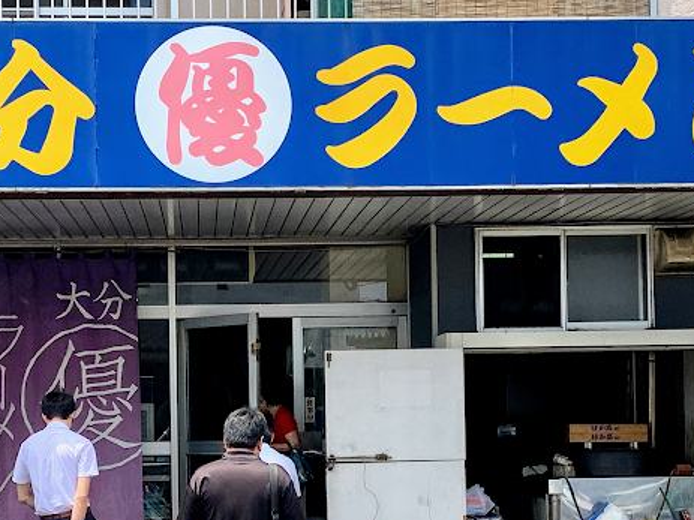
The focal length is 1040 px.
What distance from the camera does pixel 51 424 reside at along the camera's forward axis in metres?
6.66

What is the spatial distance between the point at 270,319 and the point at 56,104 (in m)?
3.60

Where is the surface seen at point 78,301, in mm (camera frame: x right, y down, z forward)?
(-2363, 369, 9020)

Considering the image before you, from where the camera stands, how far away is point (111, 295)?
9.06 meters

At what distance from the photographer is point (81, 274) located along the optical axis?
905 cm

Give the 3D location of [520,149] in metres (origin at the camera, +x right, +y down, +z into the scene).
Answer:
(1.15, -0.74, 7.02)

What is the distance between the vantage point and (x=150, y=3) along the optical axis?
966 centimetres

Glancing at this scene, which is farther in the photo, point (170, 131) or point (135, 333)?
point (135, 333)

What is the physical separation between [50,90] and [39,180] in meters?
0.58

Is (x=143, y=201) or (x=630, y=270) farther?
(x=630, y=270)

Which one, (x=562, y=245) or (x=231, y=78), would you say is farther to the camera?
(x=562, y=245)

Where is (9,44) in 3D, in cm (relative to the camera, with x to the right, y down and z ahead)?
(-217, -139, 660)

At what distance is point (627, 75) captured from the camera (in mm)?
7070

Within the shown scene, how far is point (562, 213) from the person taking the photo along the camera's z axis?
834cm

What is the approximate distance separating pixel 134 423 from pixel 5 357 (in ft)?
4.13

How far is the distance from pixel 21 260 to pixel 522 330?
4.37 metres

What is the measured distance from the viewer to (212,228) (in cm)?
887

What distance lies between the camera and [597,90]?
7044 mm

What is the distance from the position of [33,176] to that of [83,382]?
2853mm

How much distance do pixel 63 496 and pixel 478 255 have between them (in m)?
3.96

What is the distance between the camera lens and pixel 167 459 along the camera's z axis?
934 cm
